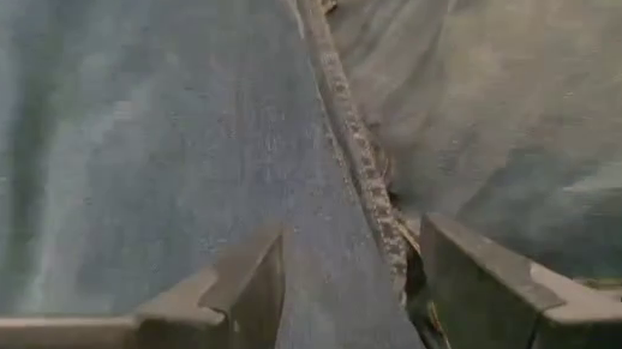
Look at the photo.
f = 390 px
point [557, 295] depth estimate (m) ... 0.062
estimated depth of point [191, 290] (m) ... 0.063
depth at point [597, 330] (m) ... 0.048
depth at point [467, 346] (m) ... 0.079
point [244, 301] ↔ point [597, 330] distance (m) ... 0.049
